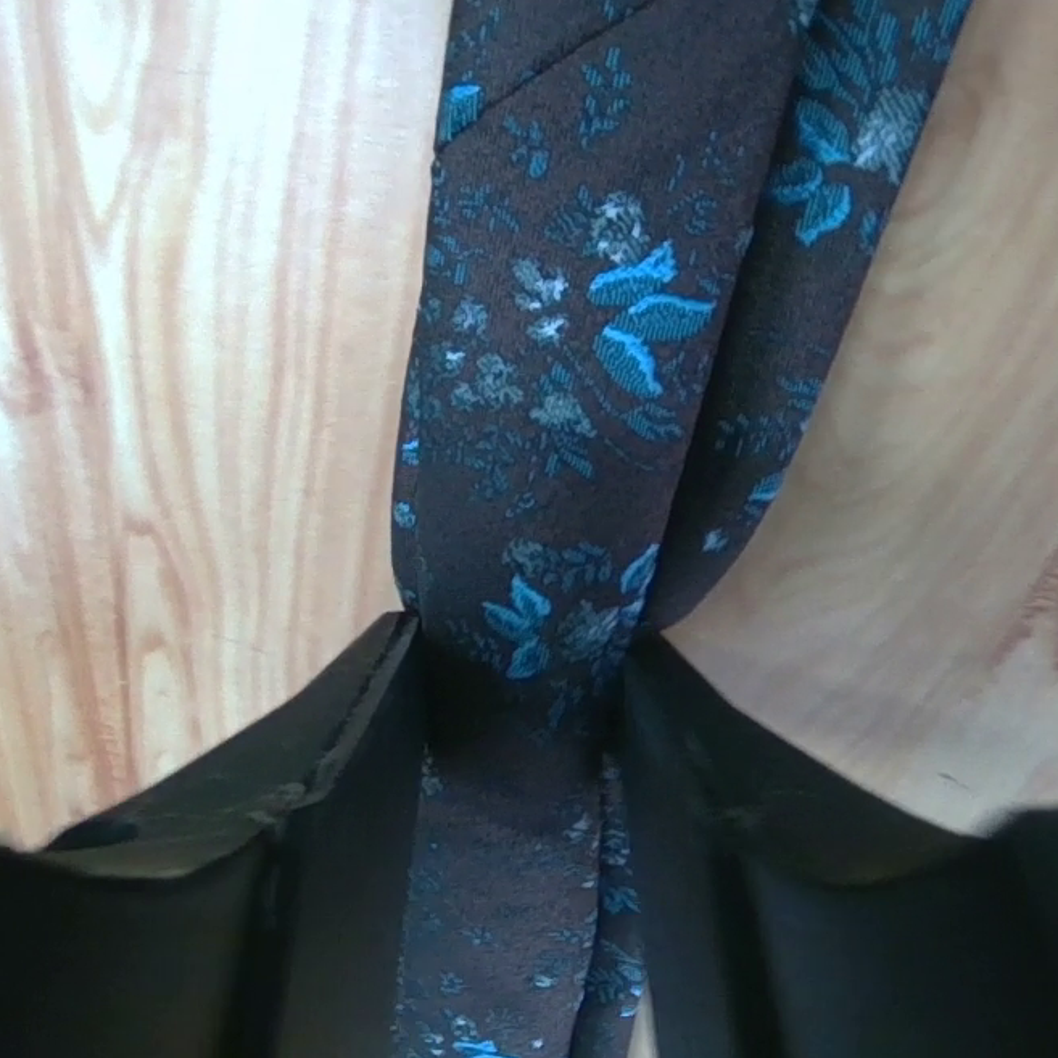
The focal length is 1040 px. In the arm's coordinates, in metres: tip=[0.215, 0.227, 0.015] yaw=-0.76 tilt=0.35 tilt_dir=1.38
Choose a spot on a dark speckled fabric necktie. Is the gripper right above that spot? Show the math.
Dark speckled fabric necktie: at (691, 90)
Spot straight below the gripper: (520, 647)
Offset right in the picture ≈ 0.020 m
Offset up in the picture ≈ 0.078 m
Picture right, in the arm's axes = (cos(yaw), sin(yaw)) = (cos(-0.76), sin(-0.76)) = (0.725, -0.689)
Picture up, in the arm's axes = (-sin(yaw), cos(yaw)) = (0.689, 0.725)
Move = offset right × picture right + offset up × picture up = 0.020 × (0.725, -0.689) + 0.078 × (0.689, 0.725) = (0.068, 0.043) m
Goal = tip + move = (0.215, 0.227) + (0.068, 0.043) = (0.283, 0.270) m
Length of the move = √(0.068² + 0.043²) = 0.080 m
Lined up (within 0.02 m)? 0.080 ≥ 0.02, so no
